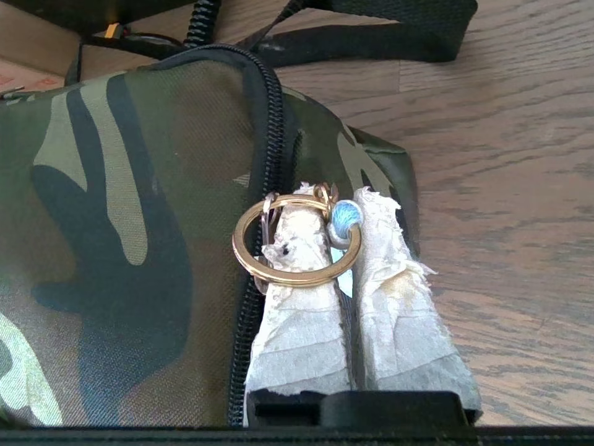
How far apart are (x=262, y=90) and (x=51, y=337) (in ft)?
0.513

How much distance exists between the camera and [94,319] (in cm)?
17.7

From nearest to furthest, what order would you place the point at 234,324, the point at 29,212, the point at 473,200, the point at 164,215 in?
the point at 234,324
the point at 164,215
the point at 29,212
the point at 473,200

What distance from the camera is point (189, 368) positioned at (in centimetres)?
14.6

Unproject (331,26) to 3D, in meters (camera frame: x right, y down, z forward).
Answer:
(0.027, -0.151, 0.308)

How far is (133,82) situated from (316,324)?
0.145 meters

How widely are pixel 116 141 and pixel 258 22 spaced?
0.743 ft

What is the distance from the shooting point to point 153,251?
163 millimetres

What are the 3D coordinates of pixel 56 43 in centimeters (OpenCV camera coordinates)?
(-29.9, -22.3, 50.3)

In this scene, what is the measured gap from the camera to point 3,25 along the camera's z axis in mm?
456

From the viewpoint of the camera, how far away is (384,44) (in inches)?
11.17

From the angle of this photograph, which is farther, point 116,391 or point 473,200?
point 473,200

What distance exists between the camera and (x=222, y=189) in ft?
0.498

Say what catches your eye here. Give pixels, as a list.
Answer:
- gold key ring (296, 241)

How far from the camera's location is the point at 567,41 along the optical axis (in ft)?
0.738

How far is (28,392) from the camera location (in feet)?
0.683

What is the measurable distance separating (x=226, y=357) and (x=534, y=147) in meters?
0.210

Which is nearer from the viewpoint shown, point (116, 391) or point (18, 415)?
point (116, 391)
